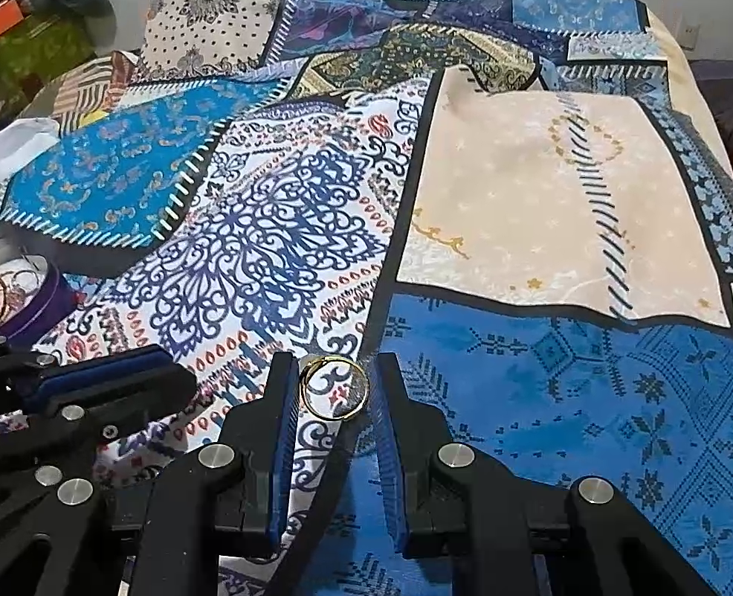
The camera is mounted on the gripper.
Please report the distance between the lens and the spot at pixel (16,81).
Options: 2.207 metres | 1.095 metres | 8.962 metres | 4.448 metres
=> 1.095 metres
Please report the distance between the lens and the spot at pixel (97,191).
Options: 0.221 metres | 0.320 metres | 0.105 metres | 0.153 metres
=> 0.320 metres
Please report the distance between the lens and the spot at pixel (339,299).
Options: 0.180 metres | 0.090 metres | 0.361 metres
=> 0.180 metres
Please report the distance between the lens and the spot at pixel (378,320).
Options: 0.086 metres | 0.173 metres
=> 0.173 metres
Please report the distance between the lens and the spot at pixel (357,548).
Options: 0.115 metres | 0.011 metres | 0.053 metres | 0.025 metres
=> 0.115 metres
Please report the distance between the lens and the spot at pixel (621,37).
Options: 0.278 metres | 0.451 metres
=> 0.451 metres
